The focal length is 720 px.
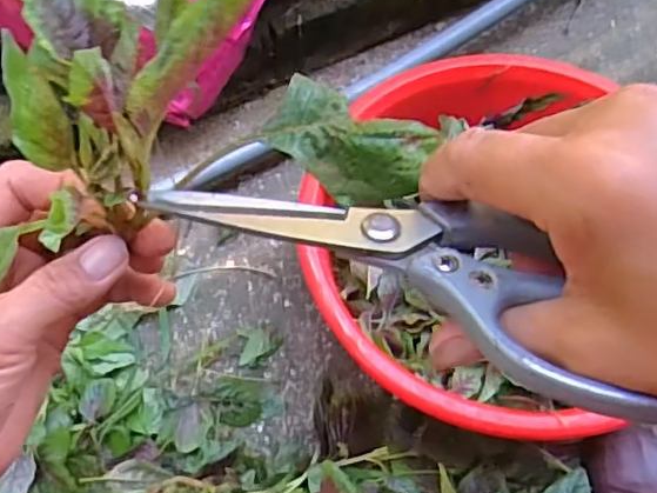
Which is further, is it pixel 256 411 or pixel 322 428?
pixel 256 411

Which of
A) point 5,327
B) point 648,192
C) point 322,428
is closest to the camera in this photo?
point 648,192

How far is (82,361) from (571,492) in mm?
430

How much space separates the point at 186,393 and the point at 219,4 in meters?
0.50

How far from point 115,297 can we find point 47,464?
33.7cm

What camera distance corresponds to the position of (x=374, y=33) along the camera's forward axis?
2.718 ft

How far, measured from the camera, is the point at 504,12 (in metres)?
0.80

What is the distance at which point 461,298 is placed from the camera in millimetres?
222

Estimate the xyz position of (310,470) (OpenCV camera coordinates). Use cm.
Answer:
(-1.4, 17.9, 56.5)

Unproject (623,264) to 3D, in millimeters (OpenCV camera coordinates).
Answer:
(74, 5, 183)

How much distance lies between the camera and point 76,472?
0.60 meters

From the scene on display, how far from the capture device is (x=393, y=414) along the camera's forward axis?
0.65 meters

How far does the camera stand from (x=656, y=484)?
1.957 ft

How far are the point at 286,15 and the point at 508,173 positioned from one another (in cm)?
60.5

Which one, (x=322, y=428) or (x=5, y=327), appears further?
(x=322, y=428)

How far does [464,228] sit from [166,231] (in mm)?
121

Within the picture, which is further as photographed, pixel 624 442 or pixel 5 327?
pixel 624 442

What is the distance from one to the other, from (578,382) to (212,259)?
1.823 ft

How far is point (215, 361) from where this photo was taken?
675 mm

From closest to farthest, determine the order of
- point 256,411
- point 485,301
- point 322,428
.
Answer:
point 485,301, point 322,428, point 256,411

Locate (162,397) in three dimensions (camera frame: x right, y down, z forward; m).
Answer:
(-0.154, 0.140, 0.652)

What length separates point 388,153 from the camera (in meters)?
0.26

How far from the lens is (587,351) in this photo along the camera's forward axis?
202mm
